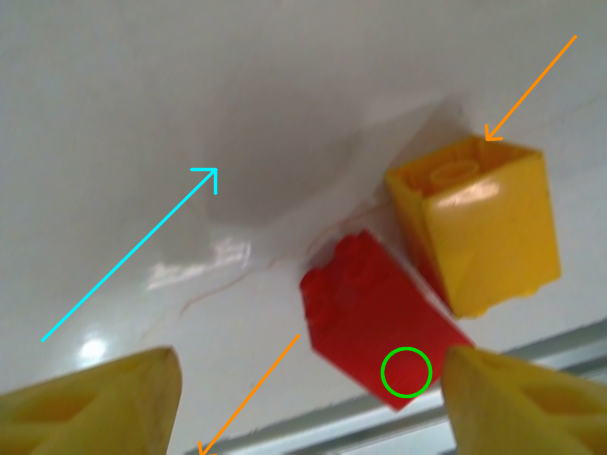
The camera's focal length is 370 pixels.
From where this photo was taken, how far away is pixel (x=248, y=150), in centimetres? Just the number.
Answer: 11.2
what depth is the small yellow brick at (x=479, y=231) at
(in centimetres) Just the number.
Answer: 9.5
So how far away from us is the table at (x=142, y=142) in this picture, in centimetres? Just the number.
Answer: 10.7
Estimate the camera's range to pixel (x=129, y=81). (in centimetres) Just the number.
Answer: 10.1
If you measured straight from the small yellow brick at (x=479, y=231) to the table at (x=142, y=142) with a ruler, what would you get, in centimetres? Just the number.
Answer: 9.6
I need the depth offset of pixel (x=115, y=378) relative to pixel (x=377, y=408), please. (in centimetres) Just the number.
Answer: -7.9
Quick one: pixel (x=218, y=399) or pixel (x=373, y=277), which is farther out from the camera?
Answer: pixel (x=218, y=399)
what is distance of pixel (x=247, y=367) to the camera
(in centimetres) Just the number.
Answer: 14.1
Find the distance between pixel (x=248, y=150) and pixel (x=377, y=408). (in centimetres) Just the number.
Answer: 11.7
